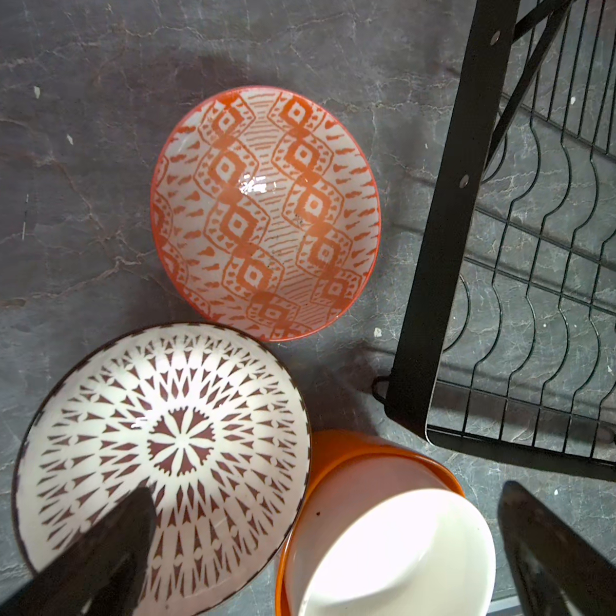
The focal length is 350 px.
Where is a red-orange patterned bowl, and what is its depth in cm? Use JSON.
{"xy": [264, 195], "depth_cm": 21.6}
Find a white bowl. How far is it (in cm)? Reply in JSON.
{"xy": [393, 546], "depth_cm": 19.3}
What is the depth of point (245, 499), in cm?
18.1
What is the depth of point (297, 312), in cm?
20.1
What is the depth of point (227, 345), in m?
0.167
